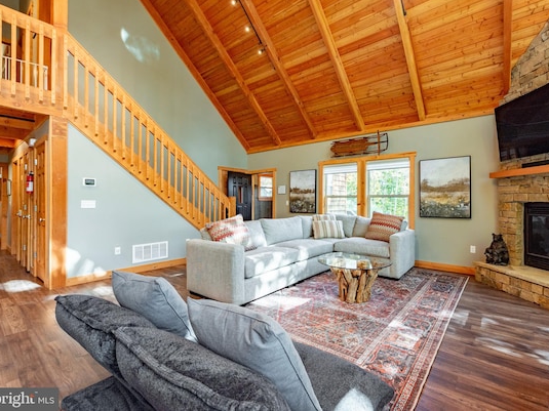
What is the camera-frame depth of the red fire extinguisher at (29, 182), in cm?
415.2
